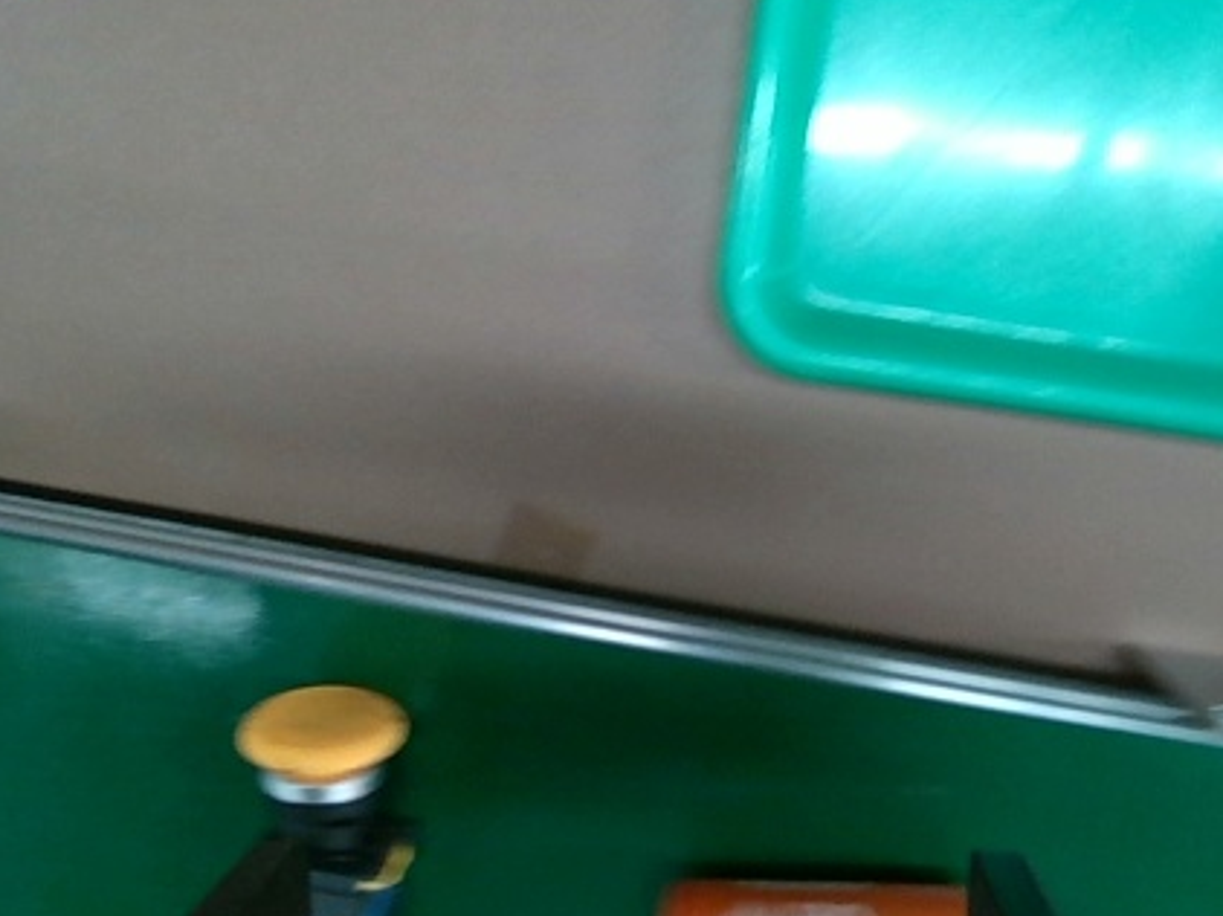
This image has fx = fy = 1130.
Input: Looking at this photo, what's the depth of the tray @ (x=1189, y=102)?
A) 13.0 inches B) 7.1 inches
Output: A) 13.0 inches
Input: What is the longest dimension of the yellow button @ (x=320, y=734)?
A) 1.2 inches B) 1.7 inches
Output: B) 1.7 inches
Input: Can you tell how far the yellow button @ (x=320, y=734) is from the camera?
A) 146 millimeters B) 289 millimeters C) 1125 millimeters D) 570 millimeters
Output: B) 289 millimeters
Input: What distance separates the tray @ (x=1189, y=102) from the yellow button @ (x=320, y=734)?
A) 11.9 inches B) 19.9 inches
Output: A) 11.9 inches
